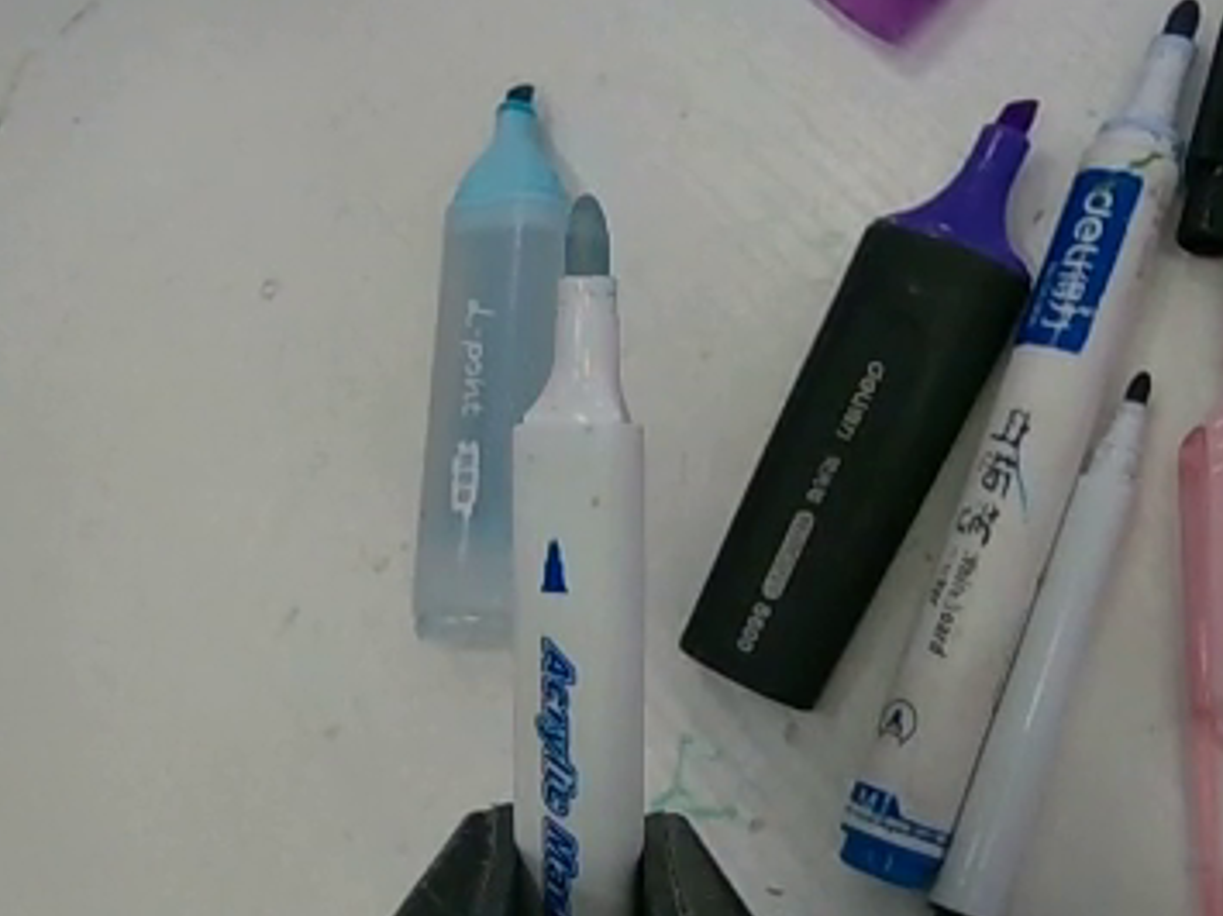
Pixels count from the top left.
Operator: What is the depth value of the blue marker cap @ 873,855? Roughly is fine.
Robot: ~194 millimeters
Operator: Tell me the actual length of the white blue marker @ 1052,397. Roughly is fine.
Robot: ~137 millimeters
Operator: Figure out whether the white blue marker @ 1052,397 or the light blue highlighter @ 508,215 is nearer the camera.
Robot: the white blue marker
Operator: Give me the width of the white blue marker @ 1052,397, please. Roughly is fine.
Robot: ~14 millimeters
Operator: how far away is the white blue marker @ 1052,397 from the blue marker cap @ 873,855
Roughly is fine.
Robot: ~70 millimeters
